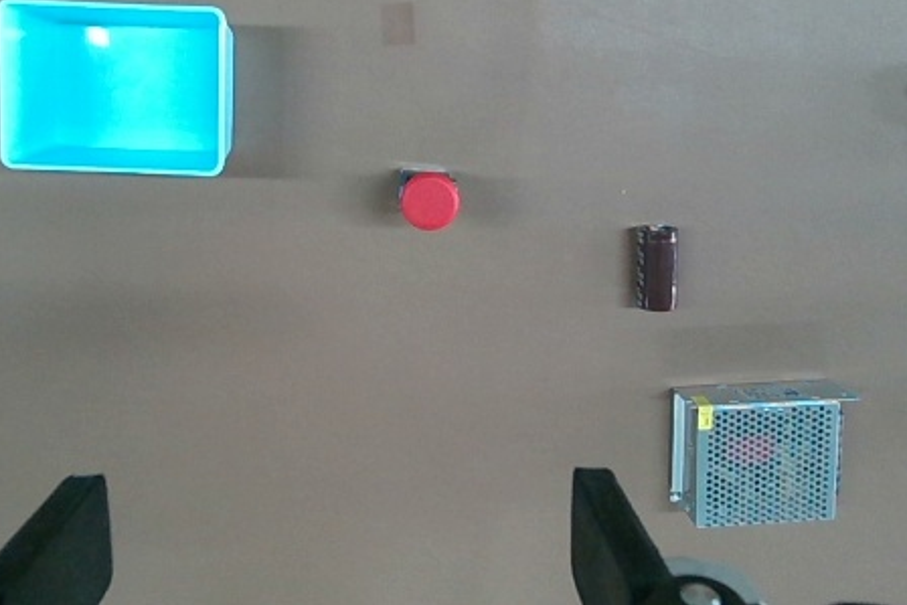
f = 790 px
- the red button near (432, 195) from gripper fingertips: 366 mm
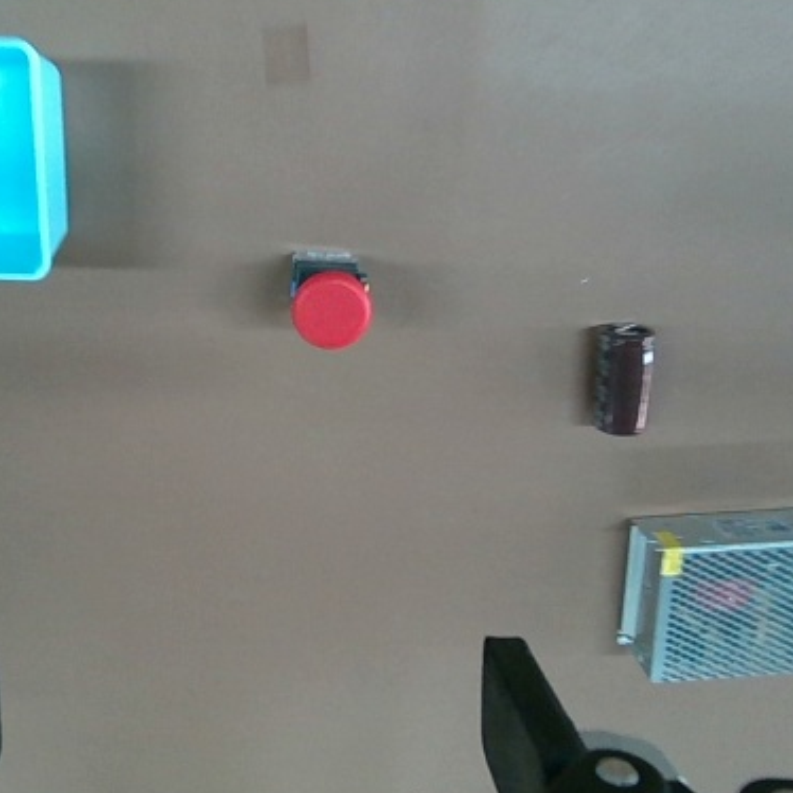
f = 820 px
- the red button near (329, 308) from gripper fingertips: 264 mm
